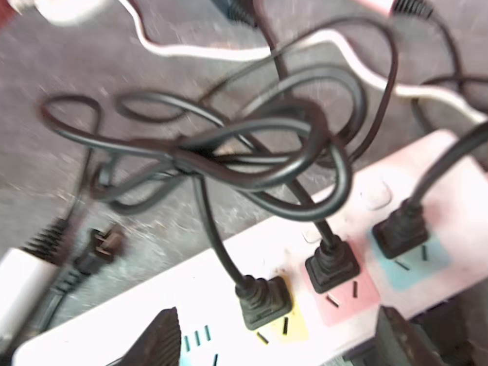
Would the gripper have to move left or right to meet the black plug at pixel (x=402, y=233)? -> Right.
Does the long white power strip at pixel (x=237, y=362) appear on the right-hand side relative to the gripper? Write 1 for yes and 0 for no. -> 0
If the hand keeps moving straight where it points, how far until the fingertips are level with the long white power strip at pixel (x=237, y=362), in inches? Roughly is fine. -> 2 inches in the pointing direction.
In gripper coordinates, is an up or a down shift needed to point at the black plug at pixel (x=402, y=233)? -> Go down.
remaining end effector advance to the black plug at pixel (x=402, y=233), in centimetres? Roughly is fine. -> About 7 centimetres, forward only.
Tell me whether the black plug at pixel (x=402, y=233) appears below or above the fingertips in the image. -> The black plug at pixel (x=402, y=233) appears above the fingertips in the image.
